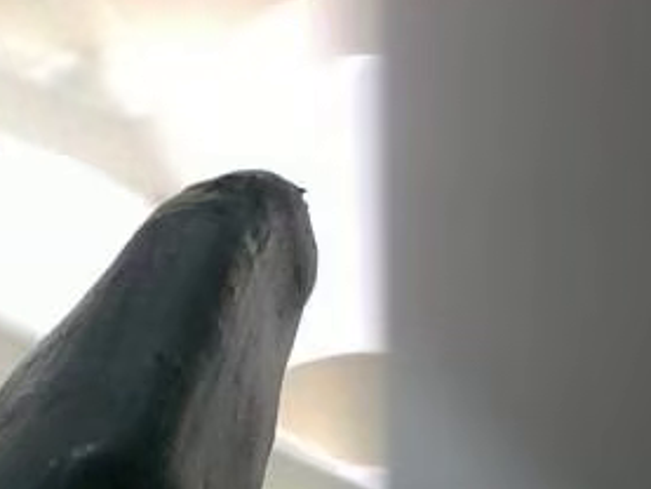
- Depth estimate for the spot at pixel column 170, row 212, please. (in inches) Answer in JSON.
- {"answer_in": 3.3}
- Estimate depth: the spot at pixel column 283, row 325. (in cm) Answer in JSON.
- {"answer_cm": 8.9}
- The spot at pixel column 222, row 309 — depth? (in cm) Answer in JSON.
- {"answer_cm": 7.5}
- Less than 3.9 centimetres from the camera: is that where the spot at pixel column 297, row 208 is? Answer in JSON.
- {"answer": false}
